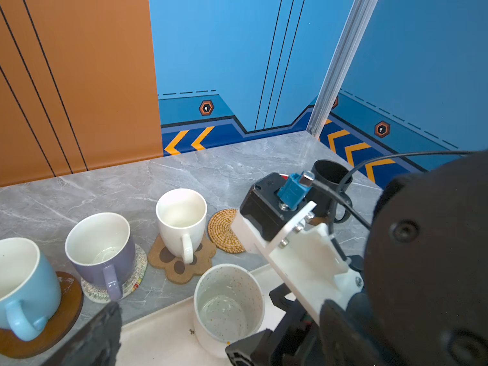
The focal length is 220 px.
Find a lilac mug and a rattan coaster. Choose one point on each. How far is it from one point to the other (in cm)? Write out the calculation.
Lilac mug: at (99, 246), depth: about 37.6 cm
Rattan coaster: at (222, 235), depth: about 45.0 cm
Gap in the image plane: about 21.2 cm
Depth gap = 45.0 - 37.6 = 7.4 cm
Distance = sqrt(gap in the image plane^2 + depth gap^2) = sqrt(21.2^2 + 7.4^2) = 22.5 cm
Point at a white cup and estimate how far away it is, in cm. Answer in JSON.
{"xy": [181, 206], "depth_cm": 39.7}
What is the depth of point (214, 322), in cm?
33.5
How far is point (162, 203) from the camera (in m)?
0.367
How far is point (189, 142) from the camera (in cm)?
66.9
